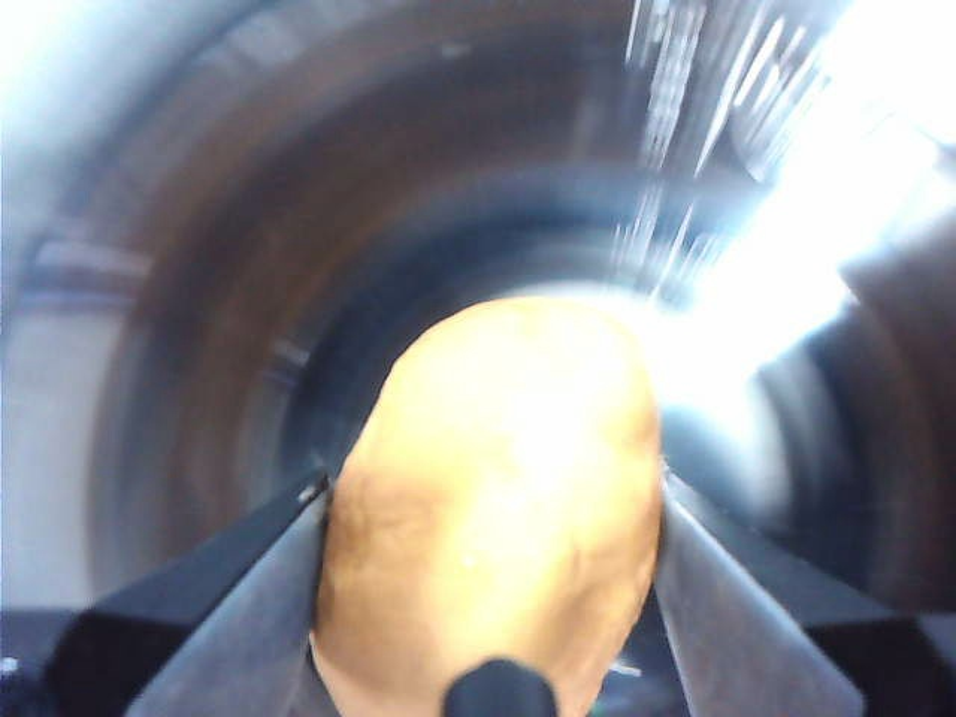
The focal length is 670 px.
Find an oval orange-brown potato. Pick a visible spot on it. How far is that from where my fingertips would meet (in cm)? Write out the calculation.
Where the fingertips would meet: at (489, 486), depth ≈ 13.4 cm
Oval orange-brown potato: at (496, 516), depth ≈ 9.2 cm
Forward = object depth - fingertip depth = 9.2 - 13.4 = -4.2 cm
Right of the fingertips ≈ 0.1 cm
Down from the fingertips ≈ -0.4 cm
Straight-line distance = √(forward² + right² + down²) = √((-4.2)² + 0.1² + (-0.4)²) = 4.2 cm
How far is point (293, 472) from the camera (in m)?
0.203
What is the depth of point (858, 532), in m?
0.184
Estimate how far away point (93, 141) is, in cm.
15.3
